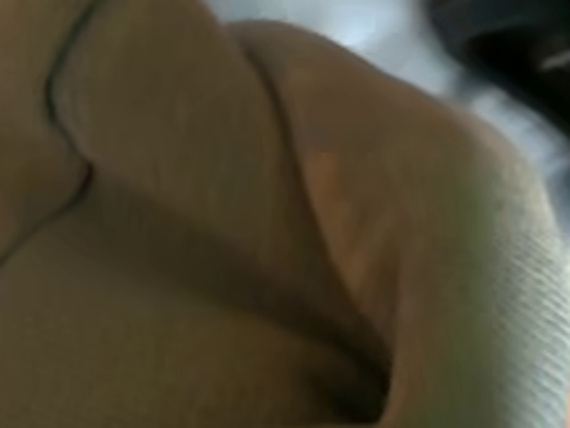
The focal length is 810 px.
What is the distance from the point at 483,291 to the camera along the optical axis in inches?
2.81

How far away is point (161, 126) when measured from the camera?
0.12 metres

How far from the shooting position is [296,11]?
0.19 meters

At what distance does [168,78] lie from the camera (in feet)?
0.41

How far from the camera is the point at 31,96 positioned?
13.8cm

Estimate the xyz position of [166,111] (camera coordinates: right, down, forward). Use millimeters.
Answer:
(-17, -15, 121)

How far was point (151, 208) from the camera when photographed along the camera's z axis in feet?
0.38

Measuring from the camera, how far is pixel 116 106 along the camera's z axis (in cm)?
12.7

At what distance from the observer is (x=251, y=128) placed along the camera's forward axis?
113 millimetres

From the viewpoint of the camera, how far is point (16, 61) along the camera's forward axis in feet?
0.46
